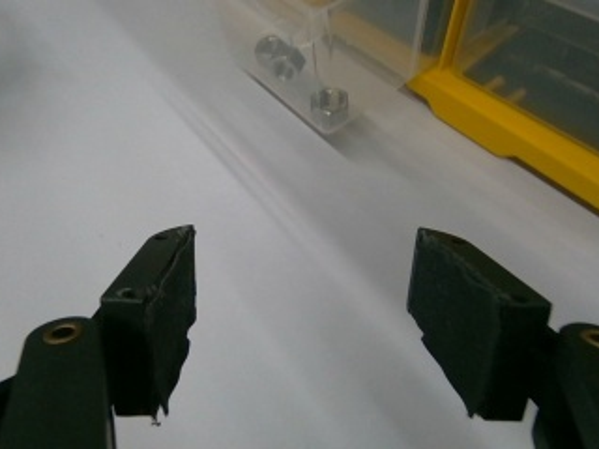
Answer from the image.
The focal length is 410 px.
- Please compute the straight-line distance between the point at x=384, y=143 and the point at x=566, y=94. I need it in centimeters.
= 9.4
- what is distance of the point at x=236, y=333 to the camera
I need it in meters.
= 0.210
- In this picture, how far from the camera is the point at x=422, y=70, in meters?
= 0.260
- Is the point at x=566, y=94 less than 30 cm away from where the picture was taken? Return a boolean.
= true
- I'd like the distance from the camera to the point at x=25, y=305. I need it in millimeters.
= 230
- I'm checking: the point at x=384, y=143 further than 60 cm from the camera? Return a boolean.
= false
